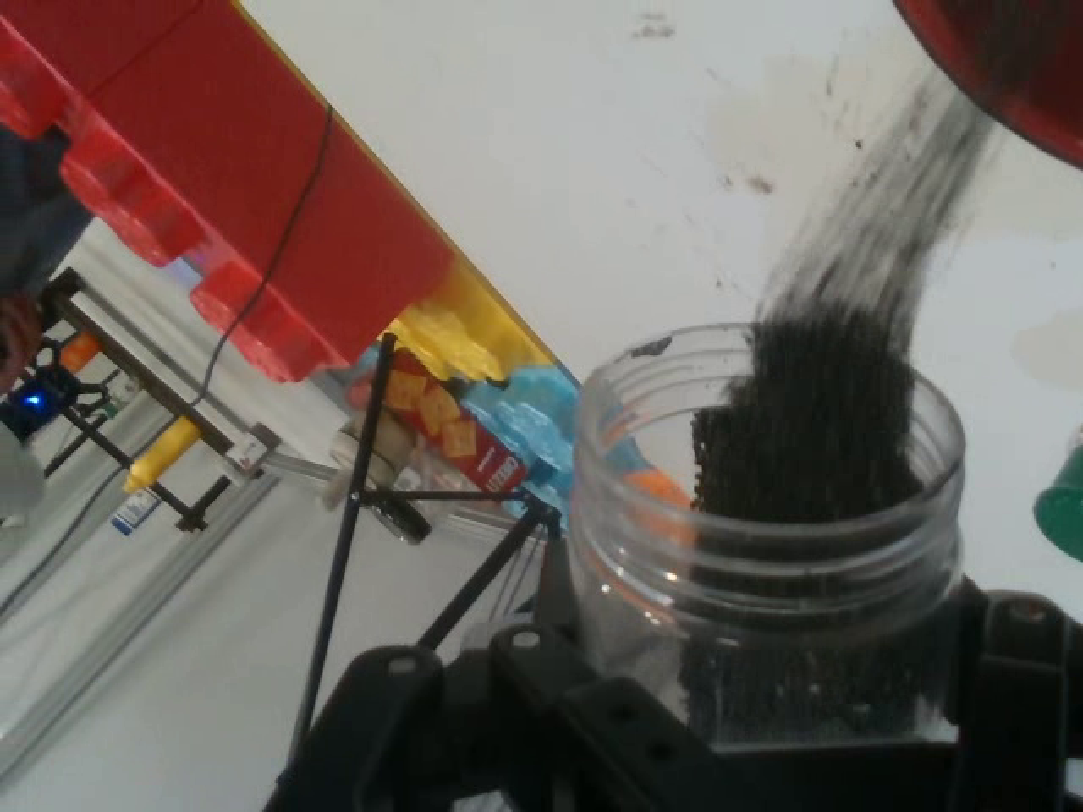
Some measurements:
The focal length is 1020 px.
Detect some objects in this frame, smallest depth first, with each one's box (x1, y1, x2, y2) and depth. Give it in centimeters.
- red toy brick: [0, 0, 200, 137], 78.5 cm
- red cracker box: [384, 352, 528, 492], 113.1 cm
- yellow bottle: [125, 416, 201, 494], 204.4 cm

